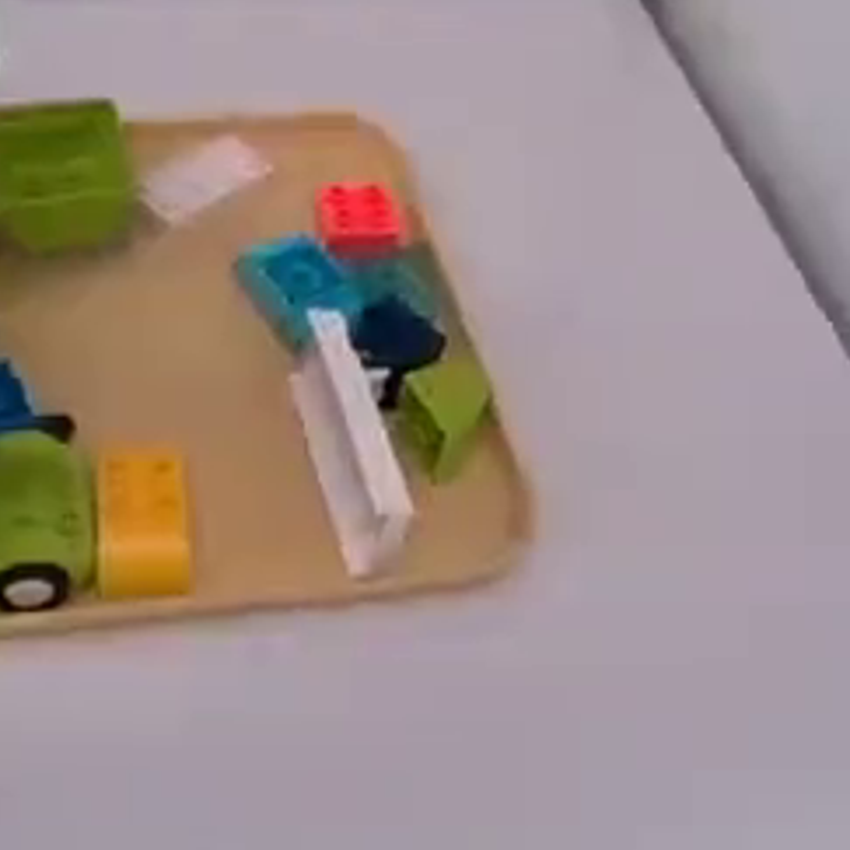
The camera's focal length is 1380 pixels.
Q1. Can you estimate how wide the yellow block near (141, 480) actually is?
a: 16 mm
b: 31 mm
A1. b

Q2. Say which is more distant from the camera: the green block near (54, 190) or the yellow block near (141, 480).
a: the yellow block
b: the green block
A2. b

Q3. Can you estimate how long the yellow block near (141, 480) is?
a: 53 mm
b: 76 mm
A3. a

